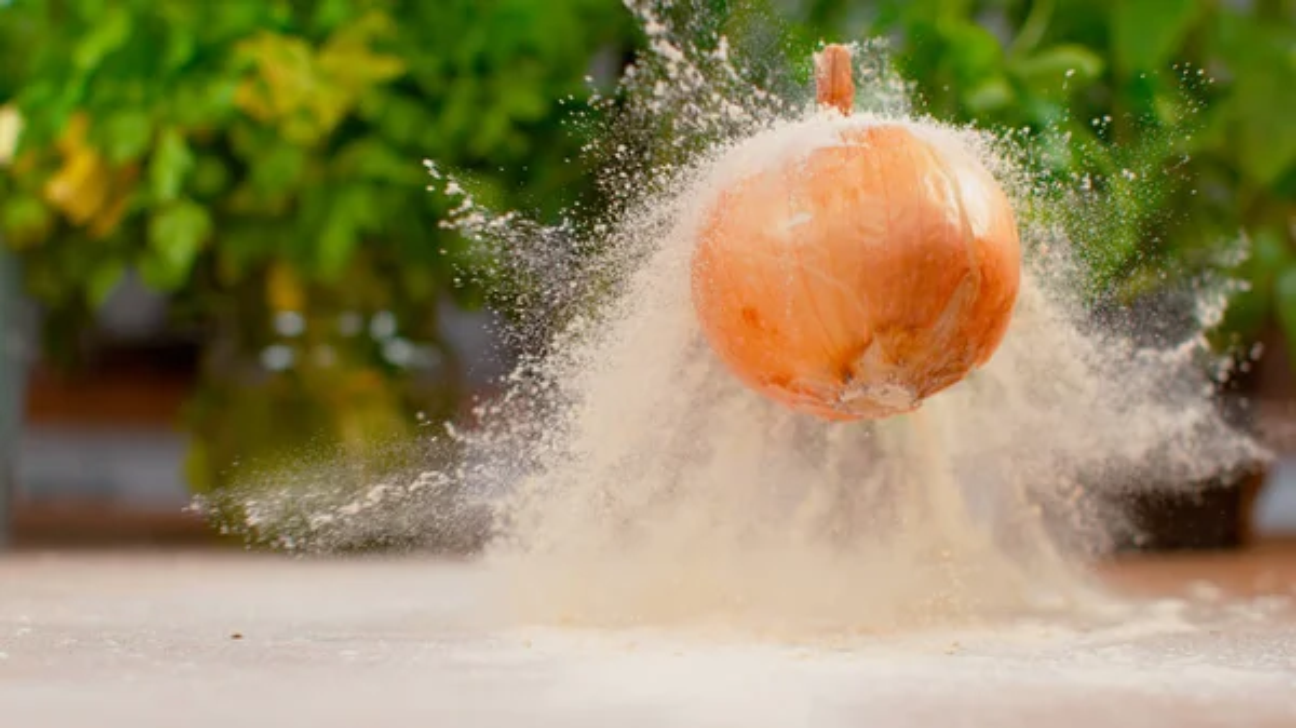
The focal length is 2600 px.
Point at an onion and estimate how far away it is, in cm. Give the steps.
Location: (856, 266)
Opposite edges: (709, 340), (1003, 193)
Size in pixels = sqrt((1003 - 709)**2 + (340 - 193)**2) = 329 px
Real size ~ 8.2 cm
Depth = focal length * real size / size in pixels = 2600 * 8.2 / 329 = 64.8 cm
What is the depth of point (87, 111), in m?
0.89
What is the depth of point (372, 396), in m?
0.95
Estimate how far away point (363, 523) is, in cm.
74.9
